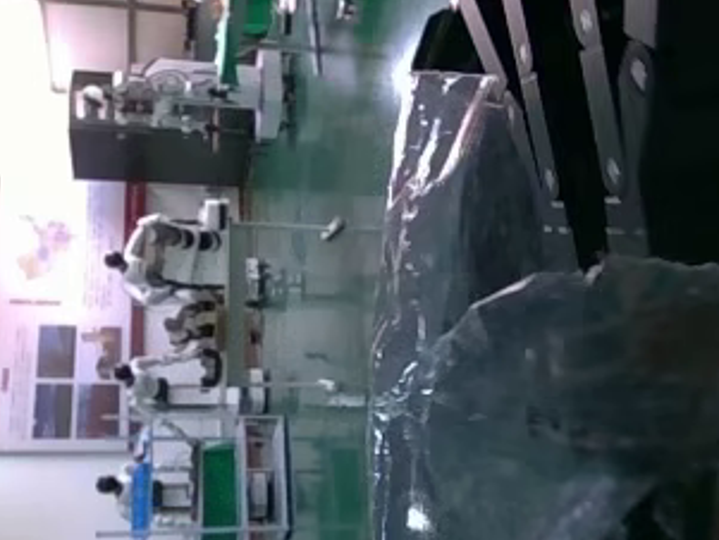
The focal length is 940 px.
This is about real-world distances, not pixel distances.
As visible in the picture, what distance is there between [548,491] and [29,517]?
7.57m

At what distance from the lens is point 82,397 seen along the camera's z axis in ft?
24.89

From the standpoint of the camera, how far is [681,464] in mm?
175

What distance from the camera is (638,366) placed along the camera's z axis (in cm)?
16.5

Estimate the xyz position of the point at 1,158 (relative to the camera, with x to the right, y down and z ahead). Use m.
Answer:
(-3.127, -0.955, 8.356)

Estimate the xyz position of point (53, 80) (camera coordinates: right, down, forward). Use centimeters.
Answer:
(-274.4, -168.6, 867.5)

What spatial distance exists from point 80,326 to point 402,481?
8.03 meters

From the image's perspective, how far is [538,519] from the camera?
0.17 meters

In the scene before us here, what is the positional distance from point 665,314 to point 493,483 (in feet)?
0.15

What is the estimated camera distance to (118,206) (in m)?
8.26

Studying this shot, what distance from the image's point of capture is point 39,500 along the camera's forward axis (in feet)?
23.37

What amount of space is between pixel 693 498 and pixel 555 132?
0.267ft

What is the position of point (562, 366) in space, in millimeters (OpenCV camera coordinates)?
(36, 17, 167)

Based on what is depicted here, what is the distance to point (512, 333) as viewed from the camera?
171mm

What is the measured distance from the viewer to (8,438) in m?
7.34

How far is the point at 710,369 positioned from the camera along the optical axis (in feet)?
0.55

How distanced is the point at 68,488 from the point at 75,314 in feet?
4.92
